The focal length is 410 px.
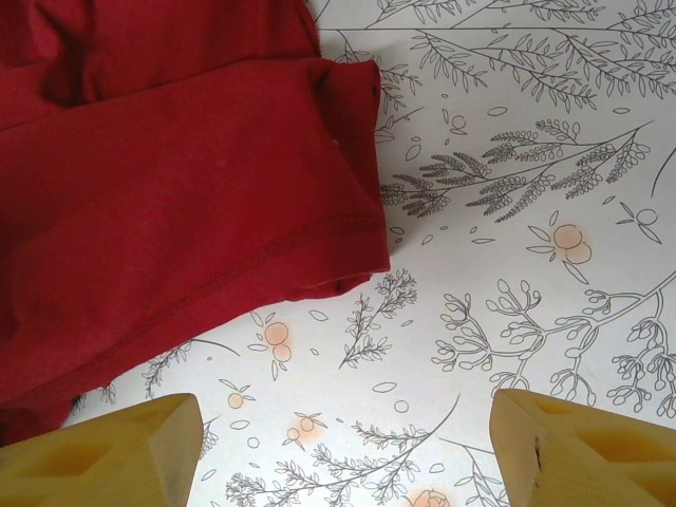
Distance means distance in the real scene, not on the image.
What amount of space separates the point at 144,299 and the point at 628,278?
0.207 metres

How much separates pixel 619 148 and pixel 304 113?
127 millimetres

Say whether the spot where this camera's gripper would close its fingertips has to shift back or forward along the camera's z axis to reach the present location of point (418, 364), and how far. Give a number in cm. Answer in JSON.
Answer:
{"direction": "forward", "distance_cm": 9.2}

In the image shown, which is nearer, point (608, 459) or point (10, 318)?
point (608, 459)

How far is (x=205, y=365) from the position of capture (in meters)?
0.217

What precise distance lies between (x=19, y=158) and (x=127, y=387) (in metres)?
0.134

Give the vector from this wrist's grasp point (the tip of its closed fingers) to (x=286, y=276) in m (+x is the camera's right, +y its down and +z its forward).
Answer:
(-0.024, -0.026, 0.081)

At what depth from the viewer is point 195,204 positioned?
0.181 meters

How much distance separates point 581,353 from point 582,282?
1.14 inches

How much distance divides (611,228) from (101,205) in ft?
0.731

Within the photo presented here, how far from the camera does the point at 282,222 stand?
172 millimetres

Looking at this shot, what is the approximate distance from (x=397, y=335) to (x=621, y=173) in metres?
0.114

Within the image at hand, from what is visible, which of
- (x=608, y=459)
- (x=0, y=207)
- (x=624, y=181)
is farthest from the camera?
(x=0, y=207)

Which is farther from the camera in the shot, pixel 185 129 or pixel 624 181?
pixel 185 129

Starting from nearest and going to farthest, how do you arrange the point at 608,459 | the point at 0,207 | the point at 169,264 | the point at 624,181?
1. the point at 608,459
2. the point at 624,181
3. the point at 169,264
4. the point at 0,207

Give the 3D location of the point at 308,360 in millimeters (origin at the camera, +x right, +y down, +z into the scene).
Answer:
(-16, 52, 201)

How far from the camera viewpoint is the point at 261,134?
0.169 metres

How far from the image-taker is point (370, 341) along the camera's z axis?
0.192 m

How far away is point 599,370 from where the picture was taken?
165 millimetres

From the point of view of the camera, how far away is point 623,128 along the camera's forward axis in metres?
0.164

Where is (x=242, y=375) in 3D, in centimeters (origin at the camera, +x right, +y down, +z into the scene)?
(-5.1, 6.3, 21.1)

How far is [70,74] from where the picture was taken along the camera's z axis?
220 mm

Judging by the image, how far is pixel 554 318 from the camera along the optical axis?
0.170m

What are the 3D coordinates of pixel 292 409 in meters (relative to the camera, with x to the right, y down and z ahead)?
(-0.024, 0.077, 0.202)

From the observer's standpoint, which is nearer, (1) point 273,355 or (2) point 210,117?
(2) point 210,117

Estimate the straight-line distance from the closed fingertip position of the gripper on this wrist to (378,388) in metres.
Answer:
0.102

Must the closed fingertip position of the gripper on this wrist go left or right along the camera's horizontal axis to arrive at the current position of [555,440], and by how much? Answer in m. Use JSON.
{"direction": "right", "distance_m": 0.034}
